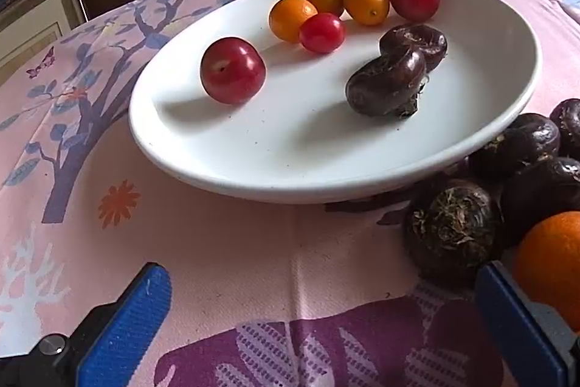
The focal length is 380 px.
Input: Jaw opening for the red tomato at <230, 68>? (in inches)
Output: 1.5 inches
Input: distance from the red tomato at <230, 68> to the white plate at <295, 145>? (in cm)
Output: 6.1 centimeters
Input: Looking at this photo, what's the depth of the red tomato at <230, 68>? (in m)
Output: 0.207 meters
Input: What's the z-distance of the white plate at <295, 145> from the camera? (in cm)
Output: 19.5 centimeters
